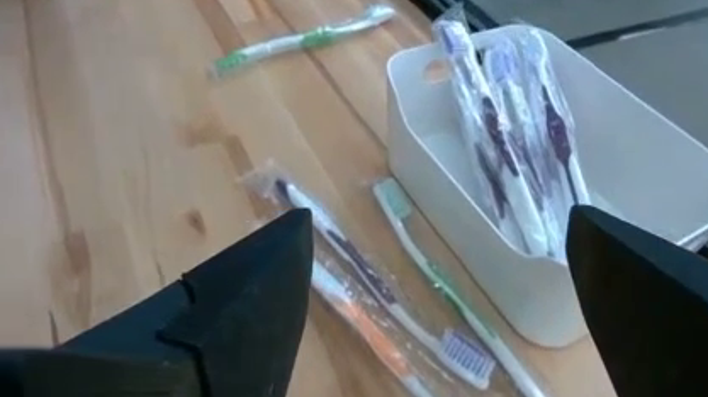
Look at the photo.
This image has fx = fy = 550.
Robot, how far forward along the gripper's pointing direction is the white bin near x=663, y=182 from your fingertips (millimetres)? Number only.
218
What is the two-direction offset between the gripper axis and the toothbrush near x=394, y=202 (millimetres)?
left 15, down 108
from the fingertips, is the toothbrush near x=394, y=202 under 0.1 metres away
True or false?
false
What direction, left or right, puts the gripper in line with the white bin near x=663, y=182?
right
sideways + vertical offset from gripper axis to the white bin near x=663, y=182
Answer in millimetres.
right 153, down 89
